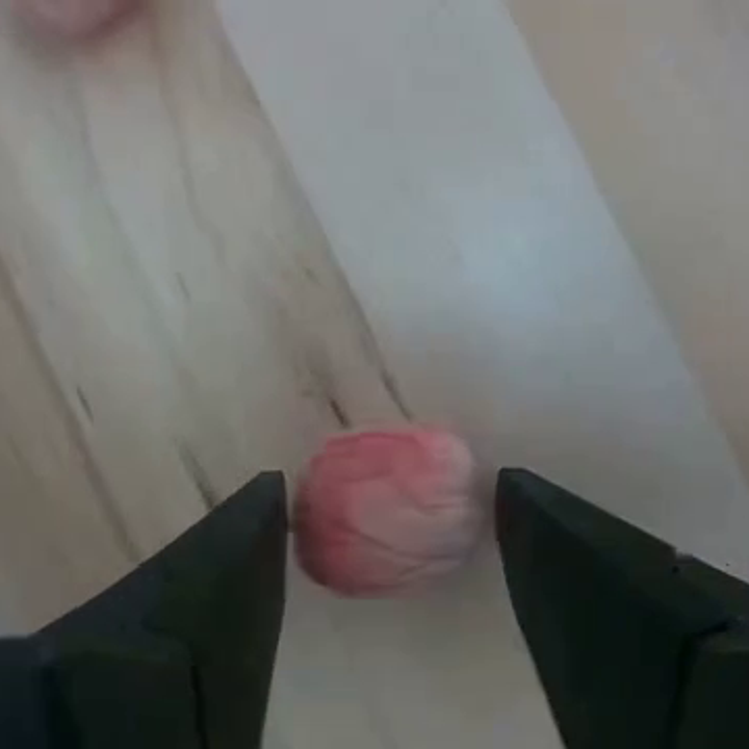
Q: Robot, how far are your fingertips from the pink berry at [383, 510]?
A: 2 cm.
